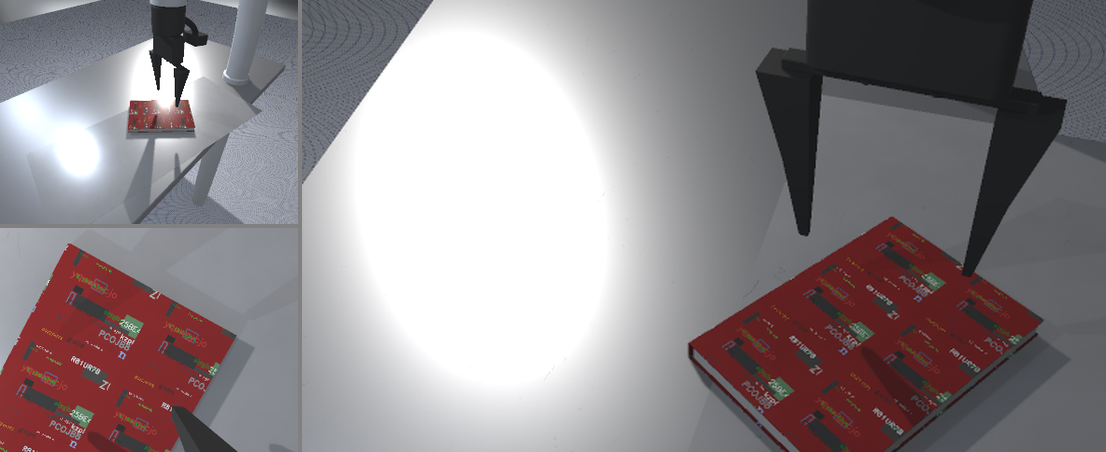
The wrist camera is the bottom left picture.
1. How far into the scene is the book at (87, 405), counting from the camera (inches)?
about 7.7 inches
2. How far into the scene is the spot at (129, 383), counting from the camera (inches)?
about 7.8 inches
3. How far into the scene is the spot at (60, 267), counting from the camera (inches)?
about 6.9 inches
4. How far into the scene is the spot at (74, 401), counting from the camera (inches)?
about 7.6 inches
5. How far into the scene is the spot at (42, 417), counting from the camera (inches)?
about 7.6 inches
